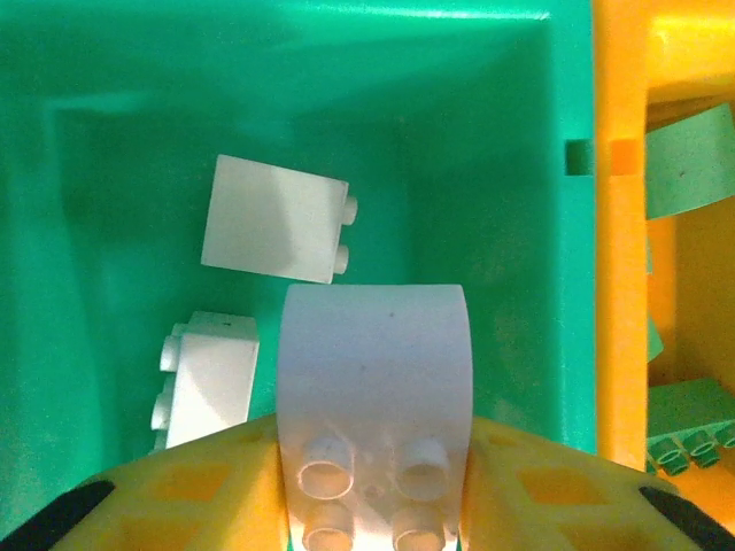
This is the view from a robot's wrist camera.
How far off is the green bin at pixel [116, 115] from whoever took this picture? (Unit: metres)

0.127

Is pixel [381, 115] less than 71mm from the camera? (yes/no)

No.

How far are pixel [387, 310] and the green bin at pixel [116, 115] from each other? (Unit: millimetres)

103

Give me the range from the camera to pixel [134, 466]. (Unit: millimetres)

67

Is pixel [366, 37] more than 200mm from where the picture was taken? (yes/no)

No.

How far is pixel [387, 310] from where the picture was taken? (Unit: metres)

0.079

